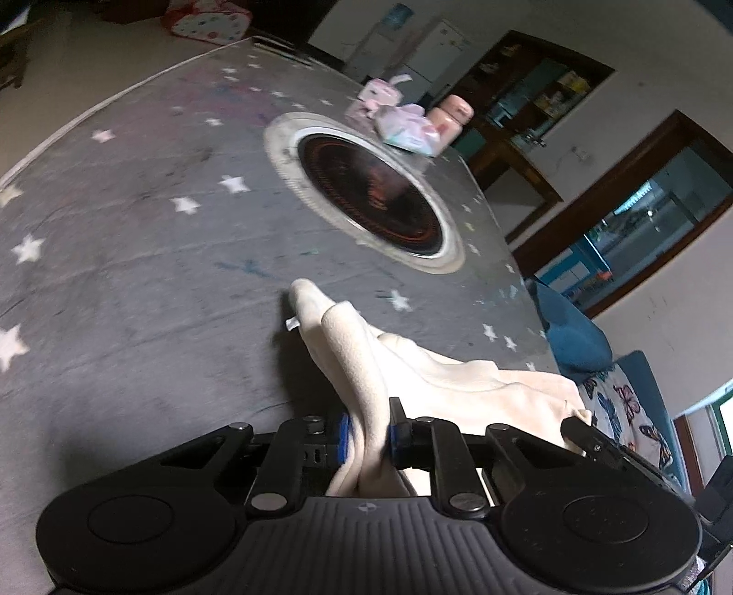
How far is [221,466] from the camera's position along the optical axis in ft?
0.225

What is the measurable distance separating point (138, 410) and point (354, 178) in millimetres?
370

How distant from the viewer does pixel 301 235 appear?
0.279 m

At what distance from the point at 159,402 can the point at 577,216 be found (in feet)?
8.707

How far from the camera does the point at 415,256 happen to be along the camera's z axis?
1.264 feet

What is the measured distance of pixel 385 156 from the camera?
0.526 metres

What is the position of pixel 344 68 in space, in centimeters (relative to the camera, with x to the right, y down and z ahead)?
(-30.5, -321.8, 343.7)

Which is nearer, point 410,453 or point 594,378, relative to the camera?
point 410,453

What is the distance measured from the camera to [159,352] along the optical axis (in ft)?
0.511

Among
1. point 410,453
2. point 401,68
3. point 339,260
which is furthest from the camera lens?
point 401,68

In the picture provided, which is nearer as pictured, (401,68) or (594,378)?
(594,378)

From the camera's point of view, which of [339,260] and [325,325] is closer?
[325,325]

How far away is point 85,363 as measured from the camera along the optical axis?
12.5 cm

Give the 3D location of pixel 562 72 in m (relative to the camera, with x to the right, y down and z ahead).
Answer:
(2.057, -2.654, 2.429)

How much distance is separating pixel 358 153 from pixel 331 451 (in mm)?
470

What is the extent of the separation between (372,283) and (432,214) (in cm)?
25.4

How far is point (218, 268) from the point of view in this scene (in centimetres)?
20.9

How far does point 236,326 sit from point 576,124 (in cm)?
314.3

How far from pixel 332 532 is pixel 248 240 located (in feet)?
0.741

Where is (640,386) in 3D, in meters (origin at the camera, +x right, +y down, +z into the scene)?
(1.336, 0.316, 1.262)

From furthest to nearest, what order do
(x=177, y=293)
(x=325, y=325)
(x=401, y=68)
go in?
(x=401, y=68)
(x=177, y=293)
(x=325, y=325)

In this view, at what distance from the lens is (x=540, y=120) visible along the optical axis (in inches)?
101.51

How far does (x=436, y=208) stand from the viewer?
1.708 ft
